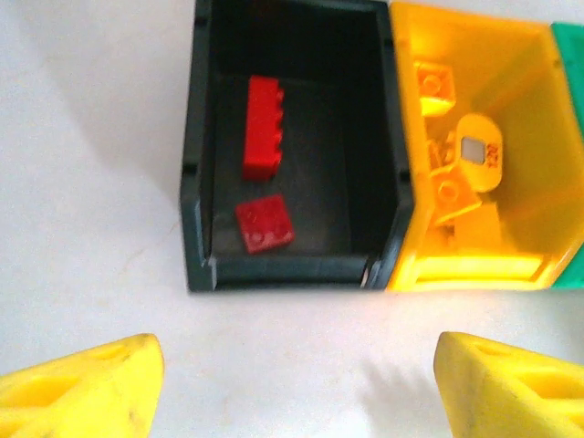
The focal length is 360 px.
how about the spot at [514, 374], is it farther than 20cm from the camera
No.

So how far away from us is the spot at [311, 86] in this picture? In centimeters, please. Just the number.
29.0

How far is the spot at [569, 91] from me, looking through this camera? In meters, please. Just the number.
0.234

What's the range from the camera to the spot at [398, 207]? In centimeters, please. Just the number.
18.9

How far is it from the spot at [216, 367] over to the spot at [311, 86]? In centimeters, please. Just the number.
22.0

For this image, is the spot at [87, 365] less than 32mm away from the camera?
No.

